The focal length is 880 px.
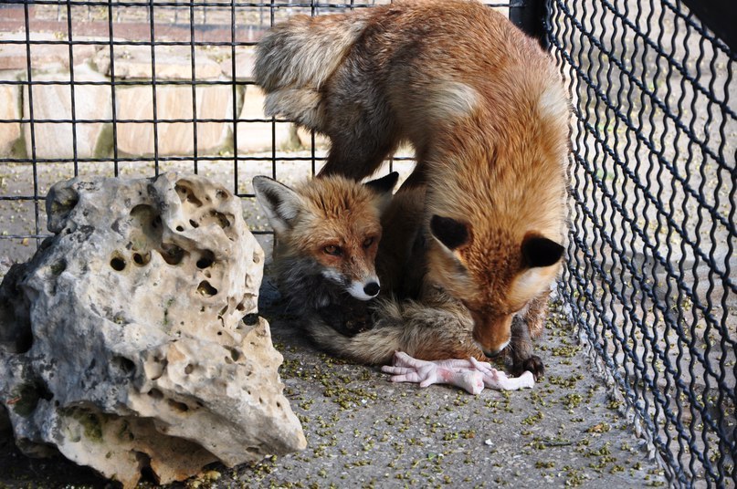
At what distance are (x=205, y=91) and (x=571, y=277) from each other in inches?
152

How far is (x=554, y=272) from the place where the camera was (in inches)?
148

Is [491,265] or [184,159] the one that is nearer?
[491,265]

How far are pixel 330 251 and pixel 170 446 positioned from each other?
1.37m

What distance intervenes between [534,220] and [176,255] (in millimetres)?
1447

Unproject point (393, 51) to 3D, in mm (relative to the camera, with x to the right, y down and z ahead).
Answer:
(122, -952, 4336)

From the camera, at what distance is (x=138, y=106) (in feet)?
23.5

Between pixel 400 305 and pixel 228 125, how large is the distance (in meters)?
3.87

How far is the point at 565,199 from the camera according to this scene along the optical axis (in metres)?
4.18

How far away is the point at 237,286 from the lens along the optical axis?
3.29 metres

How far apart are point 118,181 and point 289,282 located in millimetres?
1263

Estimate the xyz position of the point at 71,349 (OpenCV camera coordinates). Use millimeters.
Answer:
(-968, 344, 2869)

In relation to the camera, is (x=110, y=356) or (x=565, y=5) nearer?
(x=110, y=356)

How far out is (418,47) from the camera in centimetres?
422

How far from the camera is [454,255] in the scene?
3.51 metres

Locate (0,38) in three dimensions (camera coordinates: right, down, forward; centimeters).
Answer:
(-267, -149, 638)

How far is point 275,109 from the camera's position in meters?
4.70

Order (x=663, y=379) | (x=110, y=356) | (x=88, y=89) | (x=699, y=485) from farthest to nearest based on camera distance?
(x=88, y=89), (x=663, y=379), (x=699, y=485), (x=110, y=356)

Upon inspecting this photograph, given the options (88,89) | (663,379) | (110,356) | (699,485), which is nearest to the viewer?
(110,356)

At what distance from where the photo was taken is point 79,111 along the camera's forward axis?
7.17 m

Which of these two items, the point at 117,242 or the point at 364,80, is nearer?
the point at 117,242

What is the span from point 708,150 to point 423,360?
161 centimetres

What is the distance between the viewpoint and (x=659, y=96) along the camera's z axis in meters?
8.53
